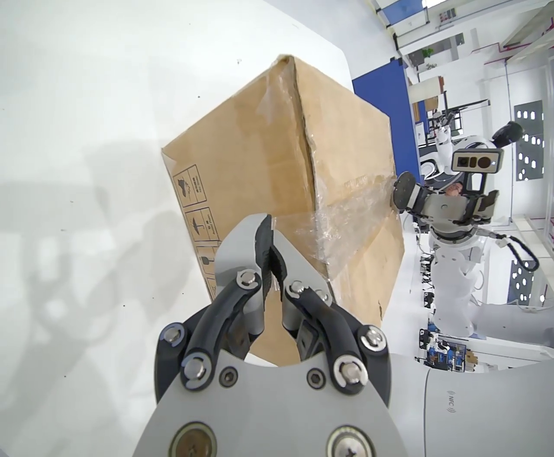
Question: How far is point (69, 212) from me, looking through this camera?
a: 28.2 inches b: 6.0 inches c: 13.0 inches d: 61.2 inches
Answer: b

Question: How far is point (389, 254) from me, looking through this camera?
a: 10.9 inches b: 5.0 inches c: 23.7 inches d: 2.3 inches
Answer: a

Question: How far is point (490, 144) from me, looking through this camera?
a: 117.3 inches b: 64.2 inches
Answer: b

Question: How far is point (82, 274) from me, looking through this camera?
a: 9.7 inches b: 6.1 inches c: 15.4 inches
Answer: b

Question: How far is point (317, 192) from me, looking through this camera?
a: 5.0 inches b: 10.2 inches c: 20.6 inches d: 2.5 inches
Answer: a

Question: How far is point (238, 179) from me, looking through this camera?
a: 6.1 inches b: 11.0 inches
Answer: a

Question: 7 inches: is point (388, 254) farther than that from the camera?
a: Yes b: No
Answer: a

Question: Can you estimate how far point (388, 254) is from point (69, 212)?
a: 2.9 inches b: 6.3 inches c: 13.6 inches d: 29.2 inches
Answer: c

